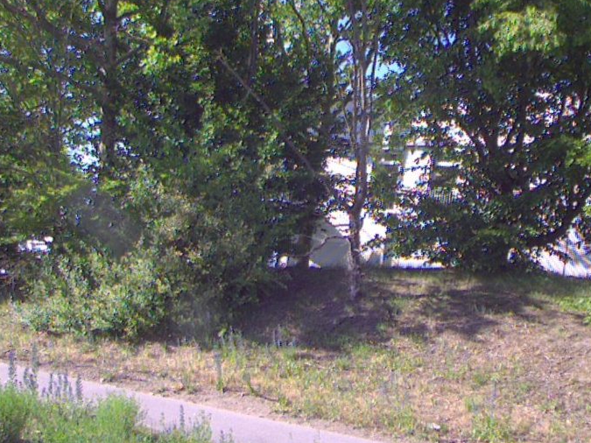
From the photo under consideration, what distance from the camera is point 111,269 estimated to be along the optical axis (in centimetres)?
1460

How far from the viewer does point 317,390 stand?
11277 millimetres

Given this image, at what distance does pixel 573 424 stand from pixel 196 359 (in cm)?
561

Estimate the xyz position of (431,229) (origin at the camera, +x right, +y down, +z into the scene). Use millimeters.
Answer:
(2450, 162, 15687)

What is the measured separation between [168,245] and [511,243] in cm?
584

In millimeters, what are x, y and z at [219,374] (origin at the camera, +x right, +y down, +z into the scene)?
(-1068, 2059, 11933)

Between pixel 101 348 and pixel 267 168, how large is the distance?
16.3 feet

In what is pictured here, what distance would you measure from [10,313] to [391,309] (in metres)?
6.81

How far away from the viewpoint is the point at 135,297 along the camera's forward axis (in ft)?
45.9

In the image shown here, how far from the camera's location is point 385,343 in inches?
506

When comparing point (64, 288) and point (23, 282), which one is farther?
point (23, 282)

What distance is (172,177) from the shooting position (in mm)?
14969

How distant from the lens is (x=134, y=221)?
1473 centimetres

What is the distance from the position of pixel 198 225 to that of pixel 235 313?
155 cm

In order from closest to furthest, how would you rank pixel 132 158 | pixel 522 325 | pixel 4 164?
pixel 522 325, pixel 4 164, pixel 132 158

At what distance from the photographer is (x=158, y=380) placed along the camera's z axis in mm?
11752

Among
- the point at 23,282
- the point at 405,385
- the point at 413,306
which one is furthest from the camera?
the point at 23,282

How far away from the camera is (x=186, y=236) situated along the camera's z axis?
1413cm

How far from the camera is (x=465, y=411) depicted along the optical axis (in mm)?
10500

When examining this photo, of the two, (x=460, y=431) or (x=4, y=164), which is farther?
(x=4, y=164)

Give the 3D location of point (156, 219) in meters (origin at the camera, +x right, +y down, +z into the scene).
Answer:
(-2.34, -0.02, 14.60)

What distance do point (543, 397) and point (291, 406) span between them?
3.16 m

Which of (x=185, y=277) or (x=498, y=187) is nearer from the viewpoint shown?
(x=185, y=277)
